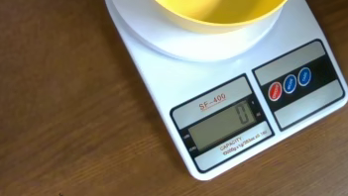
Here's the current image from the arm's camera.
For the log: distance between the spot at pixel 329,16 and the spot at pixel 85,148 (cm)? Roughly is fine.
24 cm
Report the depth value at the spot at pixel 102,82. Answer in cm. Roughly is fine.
28 cm
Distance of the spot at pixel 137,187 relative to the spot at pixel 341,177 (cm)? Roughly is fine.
17 cm
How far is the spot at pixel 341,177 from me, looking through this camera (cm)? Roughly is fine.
26 cm
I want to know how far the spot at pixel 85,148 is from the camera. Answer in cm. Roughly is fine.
27 cm
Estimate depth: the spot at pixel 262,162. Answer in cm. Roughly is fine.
26 cm
